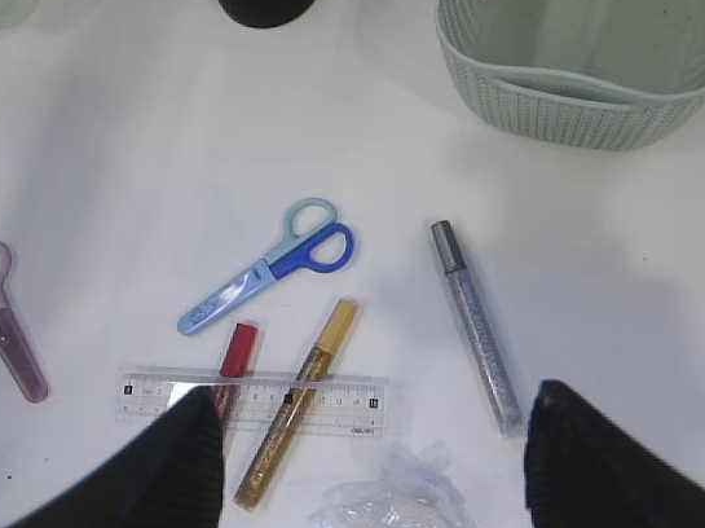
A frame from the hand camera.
Prompt: From the fingertips, how far forward (along the gripper axis) is the ruler at (251, 399)?
(A) 41 centimetres
(B) 21 centimetres
(C) 79 centimetres
Response: (B) 21 centimetres

Prompt: Left of the end effector or right of it, where's the ruler at (251, 399)?
(A) left
(B) right
Response: (A) left

Prompt: Is the plastic sheet at (400, 527) to the gripper's left or to its right?
(A) left
(B) right
Response: (B) right

Prompt: Give the along-axis distance from the fingertip plane to the plastic sheet at (400, 527).
(A) 26 centimetres
(B) 42 centimetres
(C) 16 centimetres
(D) 10 centimetres
Response: (C) 16 centimetres

